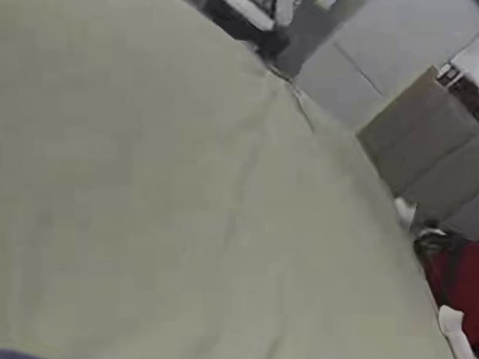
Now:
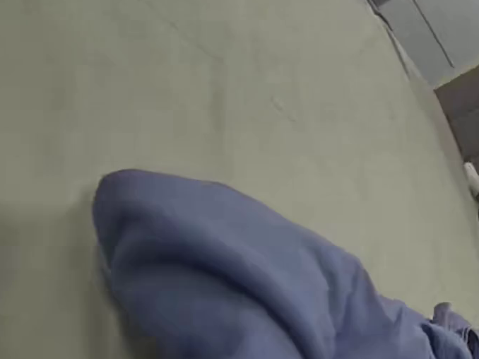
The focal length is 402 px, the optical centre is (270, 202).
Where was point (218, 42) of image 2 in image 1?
[29, 185]
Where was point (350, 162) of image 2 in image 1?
[191, 253]
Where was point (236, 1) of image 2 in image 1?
[59, 134]
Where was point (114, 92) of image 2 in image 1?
out of view
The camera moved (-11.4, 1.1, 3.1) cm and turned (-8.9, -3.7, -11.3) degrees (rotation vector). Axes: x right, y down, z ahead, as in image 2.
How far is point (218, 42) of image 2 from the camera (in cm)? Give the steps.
Same point in image 1: (29, 185)
Lens distortion: too large to triangulate
Depth by eye ≈ 22.4 cm
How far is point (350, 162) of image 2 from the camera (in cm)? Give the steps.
Same point in image 1: (191, 253)
Lens distortion: small
Corrected for the turn = (191, 253) rotated by (8.9, 3.7, 11.3) degrees = (216, 177)
Shift in x = 216 − 350 = -134 px
Pixels from centre = 216 − 270 = -54 px
Depth = (focal length × move right − pixels from centre × move ahead) ÷ shift = (402 × (-11.4) − (-54) × 3.1) ÷ (-134) = (-4582.8 − (-167.4)) ÷ (-134) = -4415.4 ÷ (-134) = 33.0 cm
